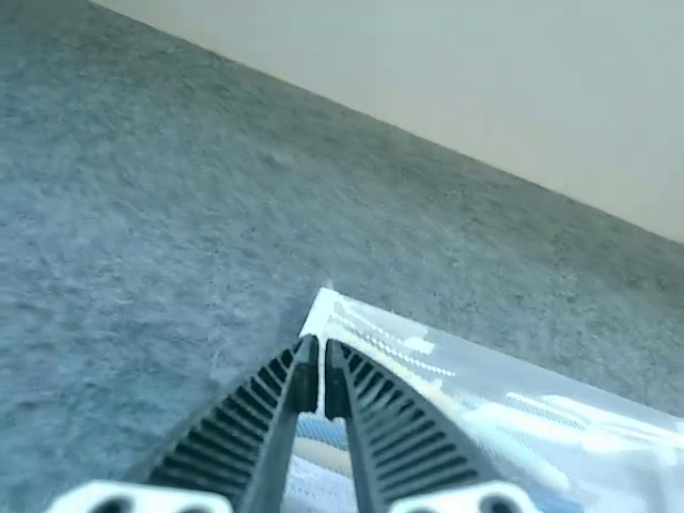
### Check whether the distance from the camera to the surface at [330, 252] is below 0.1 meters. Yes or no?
no

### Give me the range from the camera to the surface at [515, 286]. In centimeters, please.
33.4

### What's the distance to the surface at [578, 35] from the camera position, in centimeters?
36.2

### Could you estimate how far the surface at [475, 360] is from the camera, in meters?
0.278

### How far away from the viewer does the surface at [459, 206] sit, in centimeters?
38.4

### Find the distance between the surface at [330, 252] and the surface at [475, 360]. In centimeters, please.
11.0

